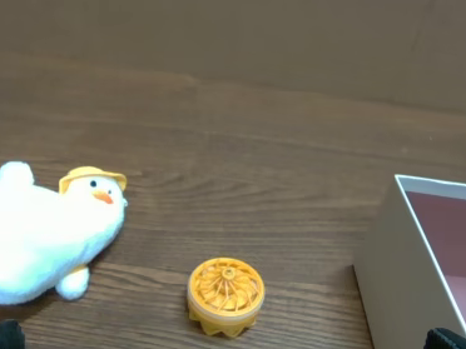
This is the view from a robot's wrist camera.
Compared with the small yellow round toy, which side is the duck on in the image, left or right?

left

Compared with 7.8 centimeters, is the small yellow round toy wider?

no

